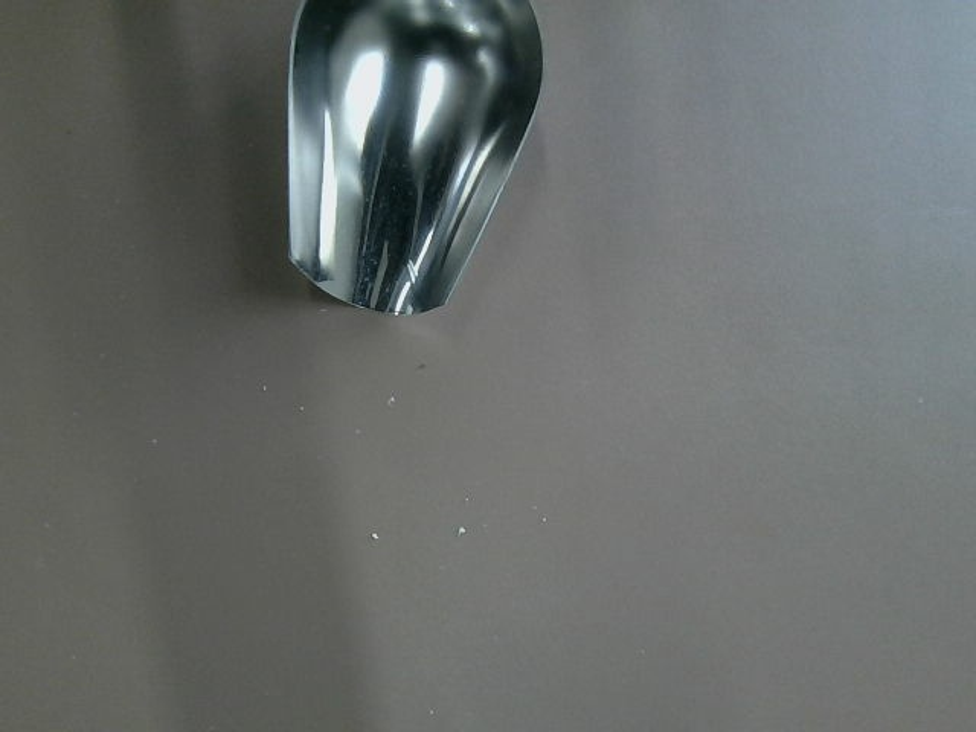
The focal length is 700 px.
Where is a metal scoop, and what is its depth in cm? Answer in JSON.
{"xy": [415, 92], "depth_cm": 28.5}
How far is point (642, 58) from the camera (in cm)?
31.0
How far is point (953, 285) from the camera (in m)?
0.323
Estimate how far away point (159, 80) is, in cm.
30.2
